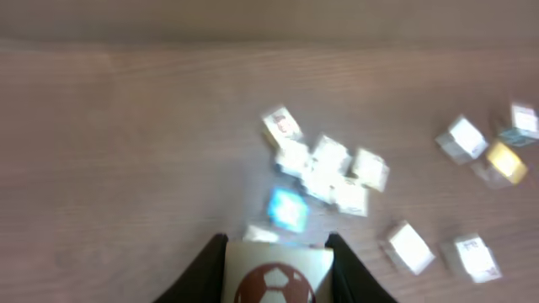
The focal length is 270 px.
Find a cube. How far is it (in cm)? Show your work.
Position in the image: (463, 143)
Edge pixels: (449, 128), (477, 157)
Size in the image = sqrt((477 - 449)^2 + (157 - 128)^2) = 40 px
Actual size: about 4.8 cm
Distance from the camera = focal length * actual size / size in the image = 270 * 4.8 / 40 = 32.4 cm
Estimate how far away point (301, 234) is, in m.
0.298
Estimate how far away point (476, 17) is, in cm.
34.7
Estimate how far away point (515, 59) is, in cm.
39.0
